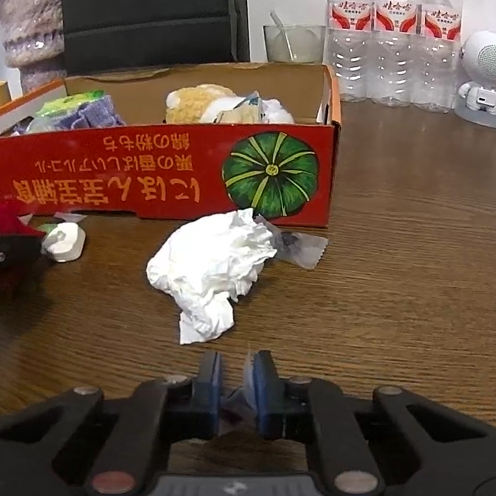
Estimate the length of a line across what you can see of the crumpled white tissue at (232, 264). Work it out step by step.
True size ≈ 5.9 cm
Edge pixels: (171, 297), (272, 244)
Apparent size = √((272 − 171)² + (297 − 244)²) = 114 px
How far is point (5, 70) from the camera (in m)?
0.688
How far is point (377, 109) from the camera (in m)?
0.519
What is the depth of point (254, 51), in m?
0.577
